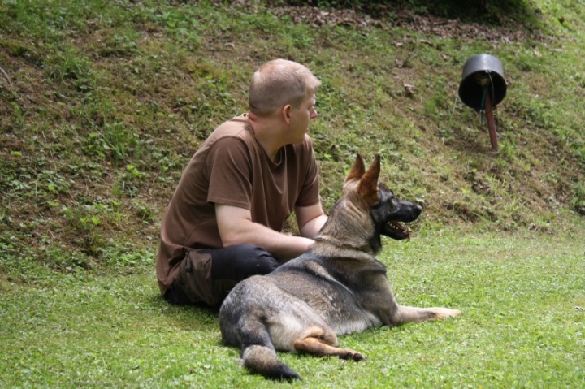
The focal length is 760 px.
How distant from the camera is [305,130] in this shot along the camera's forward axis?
252 inches

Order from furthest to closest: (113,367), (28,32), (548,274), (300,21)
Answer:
(300,21) > (28,32) > (548,274) > (113,367)

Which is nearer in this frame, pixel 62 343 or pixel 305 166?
pixel 62 343

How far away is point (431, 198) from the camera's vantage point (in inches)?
515

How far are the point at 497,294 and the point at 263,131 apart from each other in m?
2.81

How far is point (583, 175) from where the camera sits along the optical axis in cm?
1578

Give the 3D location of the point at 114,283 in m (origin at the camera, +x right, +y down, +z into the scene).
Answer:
(-1.91, 0.96, 8.16)

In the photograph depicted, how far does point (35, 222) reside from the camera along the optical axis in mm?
9562

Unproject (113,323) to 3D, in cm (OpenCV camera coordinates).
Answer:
(-150, 108, 633)

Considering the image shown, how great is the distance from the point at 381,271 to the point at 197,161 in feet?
5.87

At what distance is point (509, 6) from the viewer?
72.8 feet

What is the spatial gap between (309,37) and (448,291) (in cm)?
1051

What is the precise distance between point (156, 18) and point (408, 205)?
9.99 m

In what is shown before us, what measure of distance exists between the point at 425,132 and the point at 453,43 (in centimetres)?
471

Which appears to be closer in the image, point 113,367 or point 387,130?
point 113,367

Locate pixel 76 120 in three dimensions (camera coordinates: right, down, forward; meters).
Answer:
(-3.26, -1.12, 11.45)

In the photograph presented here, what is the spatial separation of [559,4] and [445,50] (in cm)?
907

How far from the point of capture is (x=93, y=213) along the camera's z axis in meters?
10.0

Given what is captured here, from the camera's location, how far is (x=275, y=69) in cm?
626

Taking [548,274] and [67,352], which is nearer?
[67,352]

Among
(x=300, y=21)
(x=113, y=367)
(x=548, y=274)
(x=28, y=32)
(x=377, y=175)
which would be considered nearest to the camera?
(x=113, y=367)

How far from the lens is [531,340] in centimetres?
531

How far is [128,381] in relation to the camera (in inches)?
177
